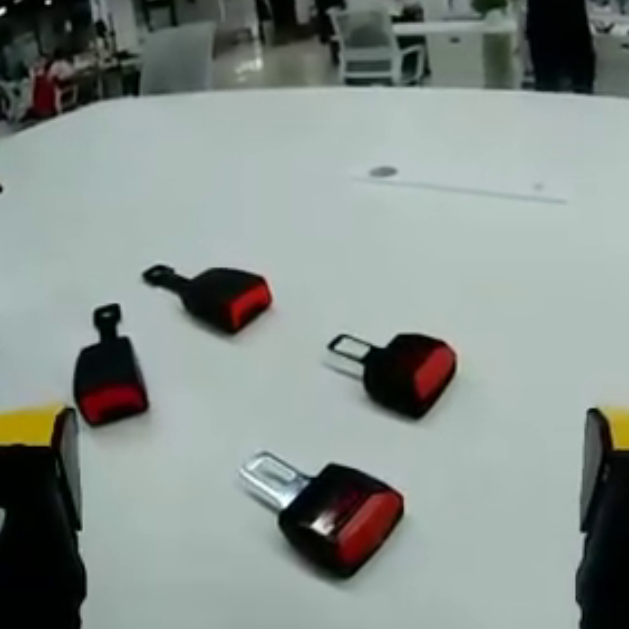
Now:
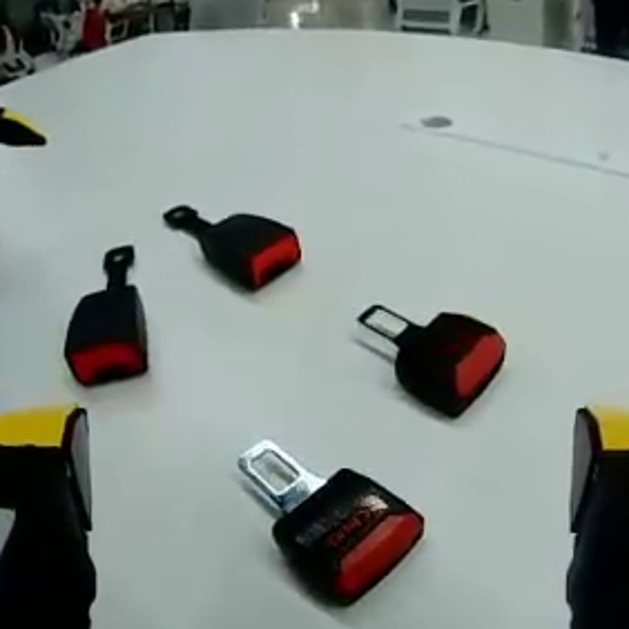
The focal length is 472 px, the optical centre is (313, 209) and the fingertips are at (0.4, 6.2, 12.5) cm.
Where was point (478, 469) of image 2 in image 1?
[445, 458]
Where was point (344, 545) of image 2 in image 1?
[339, 521]
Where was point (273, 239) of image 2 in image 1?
[246, 288]
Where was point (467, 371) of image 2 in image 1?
[424, 378]
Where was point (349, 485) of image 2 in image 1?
[336, 475]
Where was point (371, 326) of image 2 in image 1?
[339, 352]
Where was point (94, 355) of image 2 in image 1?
[99, 398]
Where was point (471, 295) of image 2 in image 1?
[424, 319]
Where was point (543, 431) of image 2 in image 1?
[496, 422]
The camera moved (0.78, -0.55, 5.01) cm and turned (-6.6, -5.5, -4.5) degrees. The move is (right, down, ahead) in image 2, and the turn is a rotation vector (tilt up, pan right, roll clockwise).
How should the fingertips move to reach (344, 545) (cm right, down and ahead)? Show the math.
In image 1: (339, 521)
Lens distortion: too large to triangulate
Depth by eye: about 14.7 cm
Right of the camera: about 1.2 cm
Down from the camera: about 12.9 cm
Offset = (right, down, depth) - fingertips = (1.2, 12.9, 14.7) - (0.4, 6.2, 12.5) = (0.8, 6.7, 2.2) cm
Would the fingertips close on that exact spot? no
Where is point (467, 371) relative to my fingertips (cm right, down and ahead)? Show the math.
In image 1: (424, 378)
Lens distortion: significant, but it mostly cancels in the depth
Without the rotation = (424, 378) rotated by (6.6, 5.5, 4.5) degrees = (457, 332)
Shift in y = 332 - 371 = -39 px
Pixels from centre = 332 - 209 = 123 px
Depth = (focal length * move down - pixels from centre * move ahead) / shift = (472 * (-0.55) - 123 * 5.01) / (-39) = (-259.6 - 616.23) / (-39) = -875.83 / (-39) = 22.5 cm
Right of the camera: about 8.0 cm
Down from the camera: about 8.4 cm
Offset = (right, down, depth) - fingertips = (8.0, 8.4, 22.5) - (0.4, 6.2, 12.5) = (7.6, 2.2, 10.0) cm
Would the fingertips close on that exact spot? no
